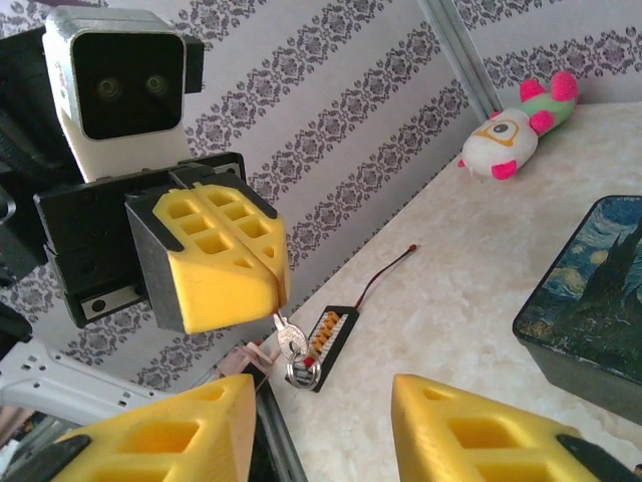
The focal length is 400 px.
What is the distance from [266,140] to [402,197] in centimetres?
32.1

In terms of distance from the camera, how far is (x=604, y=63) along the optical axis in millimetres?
598

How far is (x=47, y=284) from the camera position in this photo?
2.172ft

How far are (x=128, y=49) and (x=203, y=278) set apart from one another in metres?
0.090

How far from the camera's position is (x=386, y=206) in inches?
33.51

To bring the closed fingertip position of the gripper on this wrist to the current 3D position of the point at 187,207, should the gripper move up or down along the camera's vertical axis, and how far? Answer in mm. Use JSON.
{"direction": "up", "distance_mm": 51}

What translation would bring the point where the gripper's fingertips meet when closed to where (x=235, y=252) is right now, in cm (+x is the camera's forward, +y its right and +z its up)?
(5.0, -3.2, 3.3)

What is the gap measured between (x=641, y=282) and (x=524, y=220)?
10.19 inches

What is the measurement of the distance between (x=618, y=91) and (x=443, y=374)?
20.80 inches

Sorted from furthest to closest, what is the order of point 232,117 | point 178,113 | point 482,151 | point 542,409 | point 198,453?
point 232,117
point 482,151
point 542,409
point 178,113
point 198,453

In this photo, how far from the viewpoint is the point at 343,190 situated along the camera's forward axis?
0.808m

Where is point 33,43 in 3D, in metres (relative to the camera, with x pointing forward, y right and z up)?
(0.189, -0.139, 0.097)

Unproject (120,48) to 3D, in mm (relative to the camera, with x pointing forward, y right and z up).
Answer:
(144, -74, 72)

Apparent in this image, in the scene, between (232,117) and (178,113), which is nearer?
(178,113)

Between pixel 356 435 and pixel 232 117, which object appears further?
pixel 232 117

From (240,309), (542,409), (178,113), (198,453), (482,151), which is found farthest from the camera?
(482,151)

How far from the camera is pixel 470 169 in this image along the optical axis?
0.665 meters

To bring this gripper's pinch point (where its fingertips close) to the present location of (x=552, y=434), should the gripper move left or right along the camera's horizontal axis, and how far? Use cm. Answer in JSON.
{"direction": "right", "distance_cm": 3.7}

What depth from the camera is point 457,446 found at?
0.202ft

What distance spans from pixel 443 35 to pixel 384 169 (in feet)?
0.934

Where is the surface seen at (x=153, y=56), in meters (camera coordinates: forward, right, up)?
(0.153, -0.065, 0.074)

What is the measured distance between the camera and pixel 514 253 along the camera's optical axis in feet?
1.722

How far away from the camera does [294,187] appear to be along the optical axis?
770 millimetres

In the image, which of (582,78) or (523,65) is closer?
(582,78)

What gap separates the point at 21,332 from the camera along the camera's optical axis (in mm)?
430

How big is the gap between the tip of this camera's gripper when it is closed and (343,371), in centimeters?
50.1

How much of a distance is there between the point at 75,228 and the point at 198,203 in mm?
51
